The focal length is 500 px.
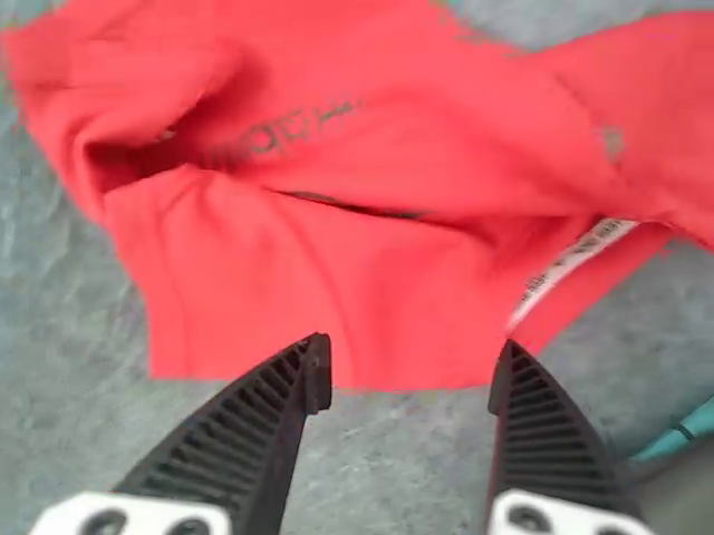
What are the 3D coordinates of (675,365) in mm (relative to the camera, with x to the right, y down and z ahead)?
(158, 50, 260)

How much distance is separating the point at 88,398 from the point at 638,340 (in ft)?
0.900

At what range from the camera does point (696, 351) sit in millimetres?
258

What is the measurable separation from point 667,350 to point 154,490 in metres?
0.258

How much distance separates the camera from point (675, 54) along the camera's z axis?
22.2 centimetres

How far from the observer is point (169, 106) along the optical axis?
0.680ft

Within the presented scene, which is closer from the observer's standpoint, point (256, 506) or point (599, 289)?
point (256, 506)

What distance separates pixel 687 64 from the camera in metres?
0.223

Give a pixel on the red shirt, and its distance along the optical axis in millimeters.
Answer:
(368, 190), 228 millimeters

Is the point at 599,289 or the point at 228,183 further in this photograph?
the point at 599,289

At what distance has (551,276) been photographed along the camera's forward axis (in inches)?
9.61

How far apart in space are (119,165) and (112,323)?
7.4 centimetres

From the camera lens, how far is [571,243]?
24.1cm

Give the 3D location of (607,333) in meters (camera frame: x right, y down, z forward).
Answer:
(0.120, 0.033, 0.253)

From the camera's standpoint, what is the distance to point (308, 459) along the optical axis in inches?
10.34

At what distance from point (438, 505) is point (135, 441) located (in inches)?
6.38

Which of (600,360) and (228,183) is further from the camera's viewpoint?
(600,360)

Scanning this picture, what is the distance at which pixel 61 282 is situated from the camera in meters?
0.231
